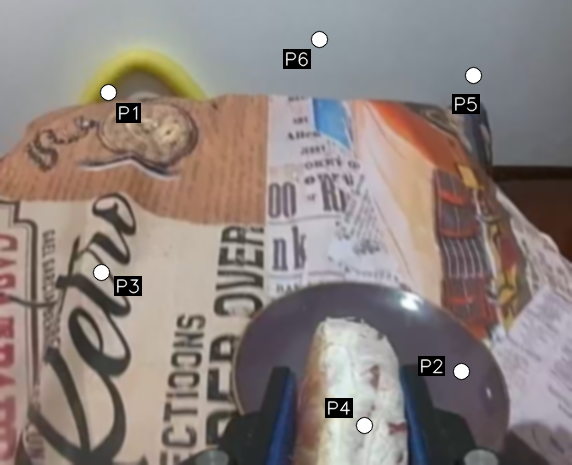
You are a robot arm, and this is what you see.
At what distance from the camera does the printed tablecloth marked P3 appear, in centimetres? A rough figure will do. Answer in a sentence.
The printed tablecloth marked P3 is at a depth of 33 cm.
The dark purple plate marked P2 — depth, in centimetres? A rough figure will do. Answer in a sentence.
The camera is separated from the dark purple plate marked P2 by 29 cm.
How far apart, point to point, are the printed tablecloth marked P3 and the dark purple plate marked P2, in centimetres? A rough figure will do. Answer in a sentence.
The straight-line distance between the printed tablecloth marked P3 and the dark purple plate marked P2 is 29 cm.
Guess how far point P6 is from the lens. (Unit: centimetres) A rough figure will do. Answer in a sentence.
Point P6 sits 125 cm from the camera.
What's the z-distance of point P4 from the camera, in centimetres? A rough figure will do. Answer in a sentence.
From the viewpoint of this photo, point P4 is 9 cm away.
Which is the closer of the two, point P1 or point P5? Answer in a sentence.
Measured from the camera, the closer of point P1 and point P5 is point P1.
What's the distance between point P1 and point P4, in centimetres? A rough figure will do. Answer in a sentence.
The vector from point P1 to point P4 has a length of 128 cm.
